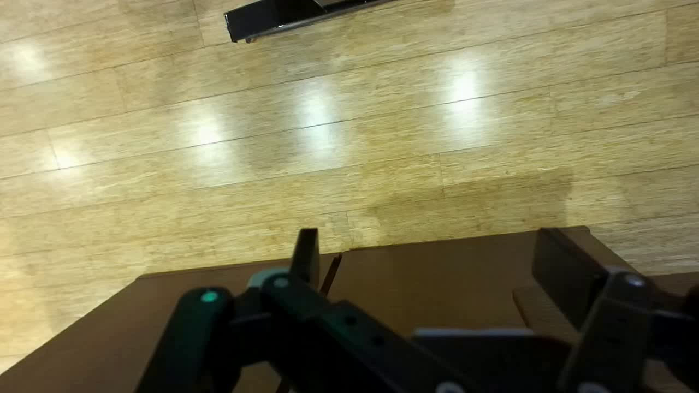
Prompt: Point x=361, y=27 closer than 1900 millimetres to the lens?
Response: Yes.

Prompt: So is point x=318, y=58 further from the camera than 840 millimetres, would you say?
Response: Yes.

Prompt: Find the depth of point x=307, y=170. A rough figure will do.
Response: Somewhere near 1203 millimetres.

Prompt: Report the depth value at point x=648, y=219. A rough figure will do.
Response: Close to 1118 millimetres.

Prompt: how far away is point x=170, y=300 from the camera in this shot
A rough figure will do.
Response: Point x=170, y=300 sits about 1124 millimetres away.

Prompt: point x=387, y=320 or point x=195, y=163 nearer to camera
Response: The nearer one is point x=387, y=320.

Prompt: What is the true 3D distance from point x=387, y=320 to point x=307, y=170? A rough figure will do.
Response: That's roughly 539 millimetres.

Prompt: Kindly provide the distance between point x=195, y=163 and point x=318, y=58. A rough figure will do.
Response: 493 millimetres

